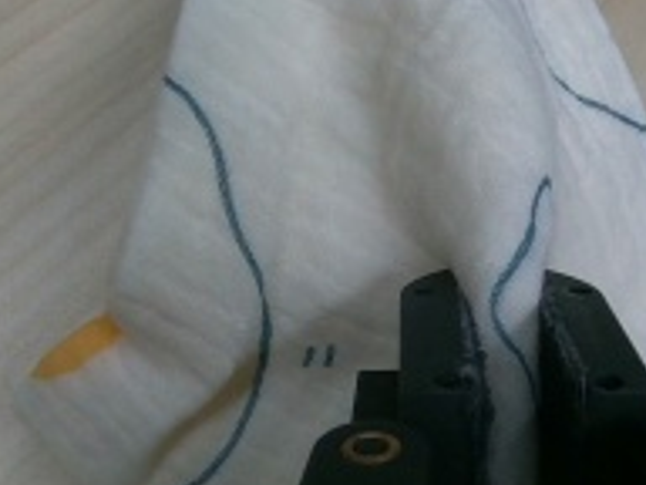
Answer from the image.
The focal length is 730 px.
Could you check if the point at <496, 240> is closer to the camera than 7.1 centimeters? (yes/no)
No.

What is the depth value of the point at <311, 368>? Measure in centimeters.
Around 11.2 centimeters.

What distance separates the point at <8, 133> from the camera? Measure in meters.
Around 0.154 meters.

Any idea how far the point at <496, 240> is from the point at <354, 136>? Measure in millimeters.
Around 27 millimeters.

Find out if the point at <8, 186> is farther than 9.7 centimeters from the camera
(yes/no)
Yes.

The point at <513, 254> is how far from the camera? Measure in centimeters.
Around 8.9 centimeters.

